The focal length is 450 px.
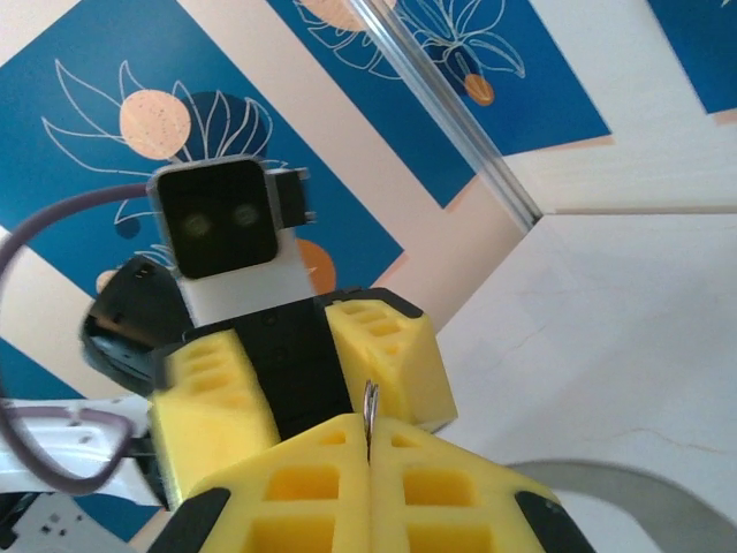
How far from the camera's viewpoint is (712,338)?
1.443 feet

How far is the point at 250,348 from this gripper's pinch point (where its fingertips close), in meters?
0.089

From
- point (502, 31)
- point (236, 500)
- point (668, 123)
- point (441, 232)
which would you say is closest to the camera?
point (236, 500)

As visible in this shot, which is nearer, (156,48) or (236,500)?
(236,500)

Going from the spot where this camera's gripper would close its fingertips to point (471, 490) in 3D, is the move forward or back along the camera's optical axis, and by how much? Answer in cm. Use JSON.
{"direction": "back", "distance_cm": 2.7}

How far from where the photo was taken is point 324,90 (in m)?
0.759

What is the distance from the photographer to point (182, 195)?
0.164 m

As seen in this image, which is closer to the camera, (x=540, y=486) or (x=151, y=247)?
(x=540, y=486)

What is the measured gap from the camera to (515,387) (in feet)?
1.895

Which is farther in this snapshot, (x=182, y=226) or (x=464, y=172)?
(x=464, y=172)

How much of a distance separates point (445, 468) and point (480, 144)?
0.837 metres

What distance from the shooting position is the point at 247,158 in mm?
170

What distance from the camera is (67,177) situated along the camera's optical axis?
25.95 inches

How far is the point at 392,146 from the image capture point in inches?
31.75

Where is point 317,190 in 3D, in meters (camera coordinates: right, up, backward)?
(-0.084, 0.147, -0.774)

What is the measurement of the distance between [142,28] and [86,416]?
0.604 m

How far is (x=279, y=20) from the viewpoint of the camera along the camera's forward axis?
72.2 cm

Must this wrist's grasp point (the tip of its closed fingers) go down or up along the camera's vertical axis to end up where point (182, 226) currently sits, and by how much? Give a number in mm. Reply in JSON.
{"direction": "up", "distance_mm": 52}

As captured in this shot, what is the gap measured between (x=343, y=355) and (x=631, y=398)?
0.417 m

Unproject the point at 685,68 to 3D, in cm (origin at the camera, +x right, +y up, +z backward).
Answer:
(33.2, 21.6, -46.5)

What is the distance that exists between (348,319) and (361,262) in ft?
2.177

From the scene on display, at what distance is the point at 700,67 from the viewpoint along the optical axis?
17.84 inches

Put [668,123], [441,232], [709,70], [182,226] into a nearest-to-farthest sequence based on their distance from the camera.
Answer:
[182,226] < [709,70] < [668,123] < [441,232]

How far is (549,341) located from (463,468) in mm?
575

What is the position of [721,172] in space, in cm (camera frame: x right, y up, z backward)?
(41.7, 12.2, -52.6)

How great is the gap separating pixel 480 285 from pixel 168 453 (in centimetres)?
84.1

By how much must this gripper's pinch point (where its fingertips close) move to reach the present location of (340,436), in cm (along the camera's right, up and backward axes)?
(-0.6, 0.5, 1.2)
